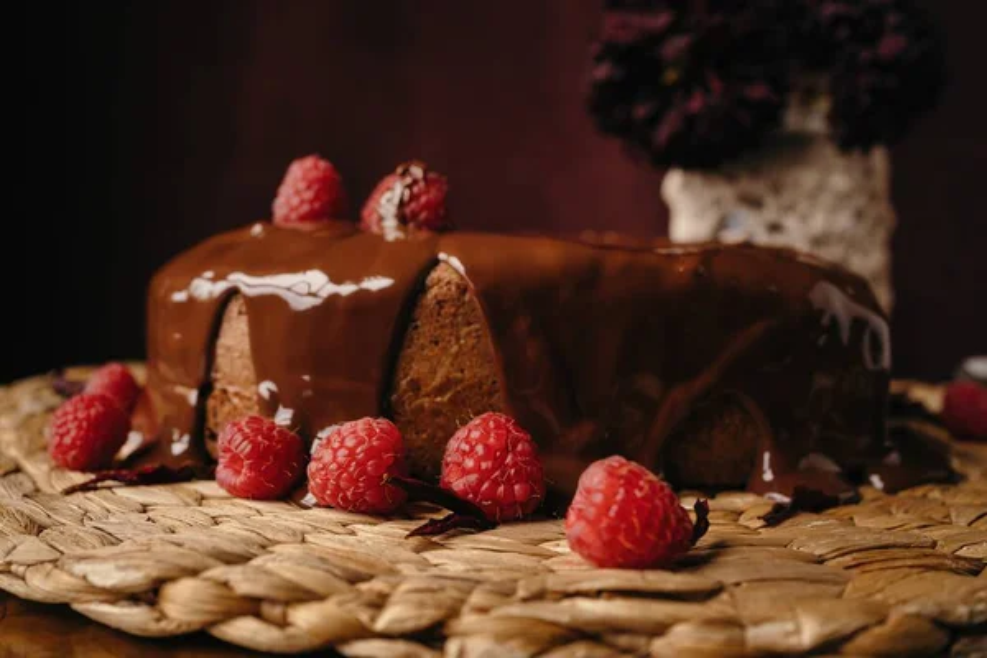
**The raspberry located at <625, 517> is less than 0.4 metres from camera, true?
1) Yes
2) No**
1

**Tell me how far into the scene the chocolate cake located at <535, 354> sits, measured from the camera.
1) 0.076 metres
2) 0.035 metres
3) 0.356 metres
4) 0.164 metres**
3

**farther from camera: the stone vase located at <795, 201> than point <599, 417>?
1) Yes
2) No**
1

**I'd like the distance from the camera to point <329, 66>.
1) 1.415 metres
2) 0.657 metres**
2

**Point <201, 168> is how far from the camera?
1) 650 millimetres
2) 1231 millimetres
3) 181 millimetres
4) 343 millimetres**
1

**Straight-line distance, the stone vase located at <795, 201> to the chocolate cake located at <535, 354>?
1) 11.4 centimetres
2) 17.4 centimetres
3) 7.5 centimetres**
2

